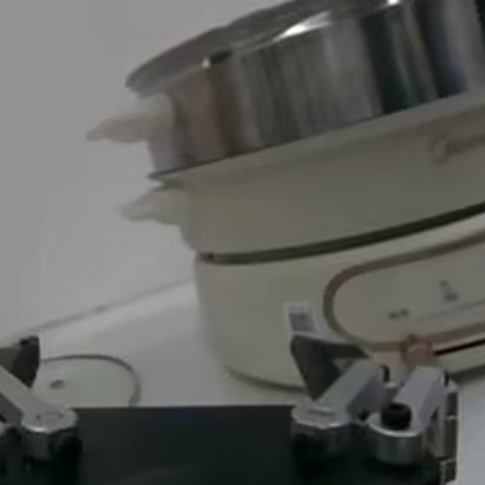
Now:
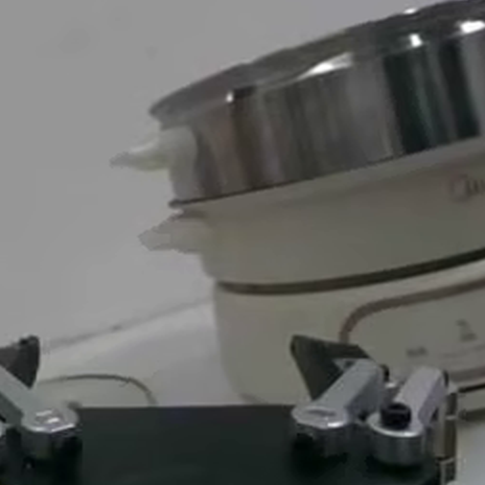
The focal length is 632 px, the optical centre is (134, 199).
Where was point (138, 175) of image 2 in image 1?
[115, 149]
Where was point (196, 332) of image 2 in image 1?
[181, 310]
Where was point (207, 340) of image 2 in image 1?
[192, 316]
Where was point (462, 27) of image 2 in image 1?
out of view
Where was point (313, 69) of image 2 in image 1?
[289, 31]
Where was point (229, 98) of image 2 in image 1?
[205, 63]
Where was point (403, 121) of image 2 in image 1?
[381, 82]
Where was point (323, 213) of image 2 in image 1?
[302, 177]
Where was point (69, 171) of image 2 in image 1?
[47, 152]
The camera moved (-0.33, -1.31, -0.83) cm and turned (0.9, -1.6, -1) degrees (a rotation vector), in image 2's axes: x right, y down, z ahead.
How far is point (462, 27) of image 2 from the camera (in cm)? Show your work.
In image 1: out of view, so can't triangulate
Depth ≈ 33.3 cm
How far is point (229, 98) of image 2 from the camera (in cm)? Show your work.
In image 1: (205, 63)
Lens distortion: small
With the camera's turn undone = (205, 63) rotated by (-0.9, 1.6, 1) degrees = (225, 74)
Shift in y = 74 - 98 = -24 px
Pixels from centre = 74 - 199 = -125 px
Depth = (focal length × move down - pixels from centre × move ahead) / shift = (632 × (-1.31) - (-125) × (-0.83)) / (-24) = (-827.92 - 103.75) / (-24) = -931.67 / (-24) = 38.8 cm
